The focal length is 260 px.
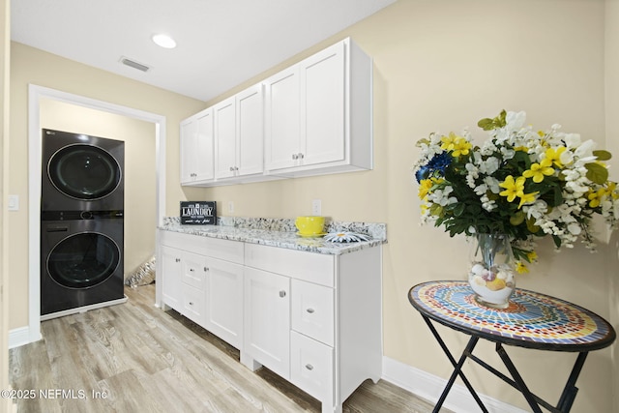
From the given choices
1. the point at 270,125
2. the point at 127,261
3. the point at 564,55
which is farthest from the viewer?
the point at 127,261

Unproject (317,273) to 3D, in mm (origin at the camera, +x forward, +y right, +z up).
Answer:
(1441, 45, -366)

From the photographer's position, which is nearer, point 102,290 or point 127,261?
point 102,290

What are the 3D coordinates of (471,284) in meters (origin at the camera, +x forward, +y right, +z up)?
(1.08, 0.66, -0.32)

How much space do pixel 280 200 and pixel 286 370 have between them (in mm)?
1356

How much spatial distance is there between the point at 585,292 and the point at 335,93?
1623 mm

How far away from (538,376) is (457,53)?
175 centimetres

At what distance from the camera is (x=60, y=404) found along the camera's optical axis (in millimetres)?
1493

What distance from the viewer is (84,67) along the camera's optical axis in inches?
98.3

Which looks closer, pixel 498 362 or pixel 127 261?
pixel 498 362

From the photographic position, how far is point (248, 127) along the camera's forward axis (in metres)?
2.31

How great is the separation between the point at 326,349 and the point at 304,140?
1319 mm

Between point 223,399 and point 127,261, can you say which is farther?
point 127,261

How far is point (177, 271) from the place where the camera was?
101 inches

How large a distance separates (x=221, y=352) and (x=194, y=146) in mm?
2103

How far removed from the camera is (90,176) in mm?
2869

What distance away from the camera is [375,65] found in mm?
1836

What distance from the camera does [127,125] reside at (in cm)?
364

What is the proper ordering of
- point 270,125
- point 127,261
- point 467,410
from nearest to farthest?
1. point 467,410
2. point 270,125
3. point 127,261

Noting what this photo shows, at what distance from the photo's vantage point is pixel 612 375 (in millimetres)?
1123

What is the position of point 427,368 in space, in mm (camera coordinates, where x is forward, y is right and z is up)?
(1588, 716, -982)

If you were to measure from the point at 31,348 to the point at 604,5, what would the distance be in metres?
4.08

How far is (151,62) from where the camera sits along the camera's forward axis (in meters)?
2.47
